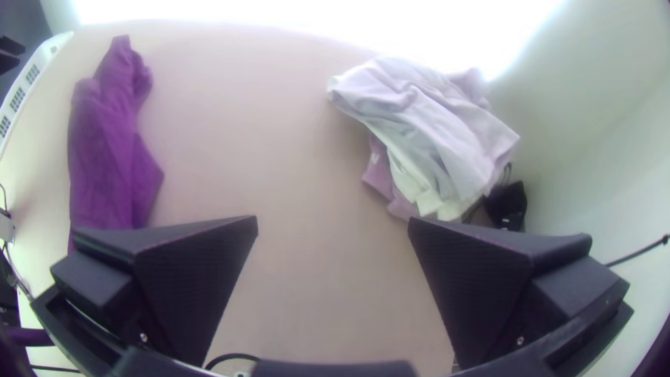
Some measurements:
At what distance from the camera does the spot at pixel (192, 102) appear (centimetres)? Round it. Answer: 35 centimetres.
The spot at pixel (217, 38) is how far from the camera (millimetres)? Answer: 414 millimetres.
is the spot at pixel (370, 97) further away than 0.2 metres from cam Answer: Yes.
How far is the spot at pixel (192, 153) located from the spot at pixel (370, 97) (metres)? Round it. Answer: 0.27 metres.
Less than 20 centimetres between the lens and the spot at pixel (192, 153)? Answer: No.
